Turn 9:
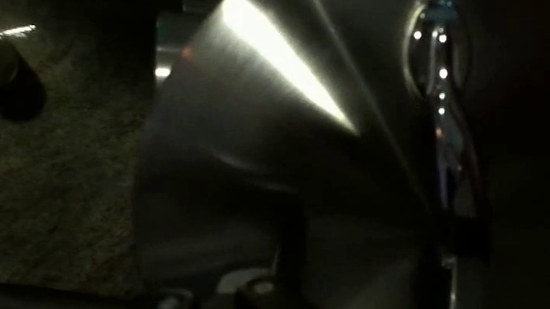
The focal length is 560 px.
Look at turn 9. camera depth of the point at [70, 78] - 0.494 m.
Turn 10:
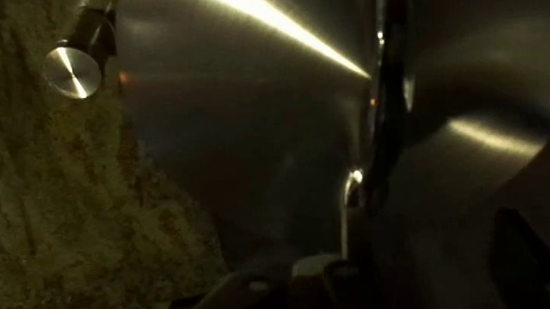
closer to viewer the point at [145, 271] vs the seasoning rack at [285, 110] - The seasoning rack at [285, 110].
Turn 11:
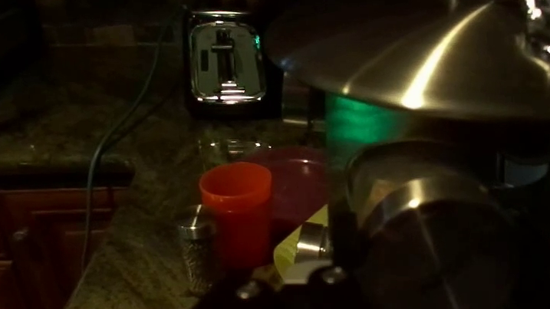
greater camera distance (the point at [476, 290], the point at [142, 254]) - The point at [142, 254].
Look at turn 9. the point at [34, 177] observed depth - 0.514 m.
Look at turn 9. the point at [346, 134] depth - 0.152 m.
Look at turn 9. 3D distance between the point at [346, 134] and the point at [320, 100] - 0.012 m.
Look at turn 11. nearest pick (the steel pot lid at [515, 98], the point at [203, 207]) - The steel pot lid at [515, 98].
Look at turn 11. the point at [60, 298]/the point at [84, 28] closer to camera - The point at [60, 298].
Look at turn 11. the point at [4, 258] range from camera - 1.032 m.
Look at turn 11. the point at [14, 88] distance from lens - 1.219 m.
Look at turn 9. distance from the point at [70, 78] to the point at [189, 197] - 0.373 m.
